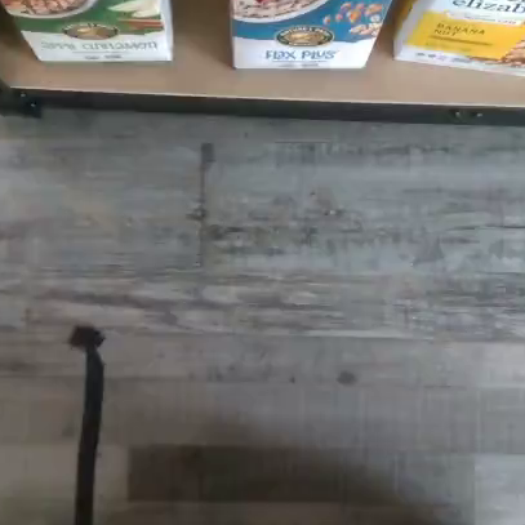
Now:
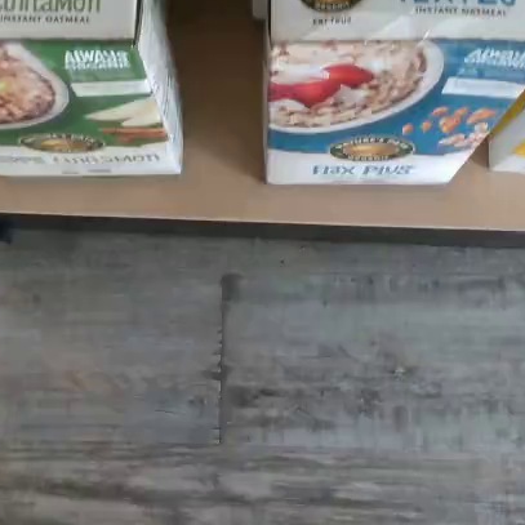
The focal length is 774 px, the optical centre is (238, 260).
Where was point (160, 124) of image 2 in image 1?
[159, 16]
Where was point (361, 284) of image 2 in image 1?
[305, 150]
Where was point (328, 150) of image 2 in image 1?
[275, 37]
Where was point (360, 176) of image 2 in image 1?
[299, 60]
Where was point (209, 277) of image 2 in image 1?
[192, 145]
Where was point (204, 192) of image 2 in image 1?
[188, 75]
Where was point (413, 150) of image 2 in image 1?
[333, 37]
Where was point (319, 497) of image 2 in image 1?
[272, 302]
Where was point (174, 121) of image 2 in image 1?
[168, 18]
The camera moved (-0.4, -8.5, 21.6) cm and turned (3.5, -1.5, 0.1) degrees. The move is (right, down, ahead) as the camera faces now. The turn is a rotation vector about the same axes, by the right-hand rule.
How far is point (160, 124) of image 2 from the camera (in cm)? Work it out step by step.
Match in image 1: (159, 16)
Lens distortion: small
Corrected for the turn = (159, 16) rotated by (-3.5, 1.5, -0.1) degrees = (180, 68)
Shift in y = 68 - 124 = -56 px
Pixels from centre = 68 - 260 = -192 px
Depth = (focal length × move down - pixels from centre × move ahead) / shift = (774 × (-8.5) - (-192) × 21.6) / (-56) = (-6579 - (-4147.2)) / (-56) = -2431.8 / (-56) = 43.4 cm
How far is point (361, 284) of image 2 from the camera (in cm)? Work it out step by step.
Match in image 1: (305, 150)
Lens distortion: small
Corrected for the turn = (305, 150) rotated by (-3.5, 1.5, -0.1) degrees = (325, 198)
Shift in y = 198 - 284 = -86 px
Pixels from centre = 198 - 260 = -62 px
Depth = (focal length × move down - pixels from centre × move ahead) / shift = (774 × (-8.5) - (-62) × 21.6) / (-86) = (-6579 - (-1339.2)) / (-86) = -5239.8 / (-86) = 60.9 cm
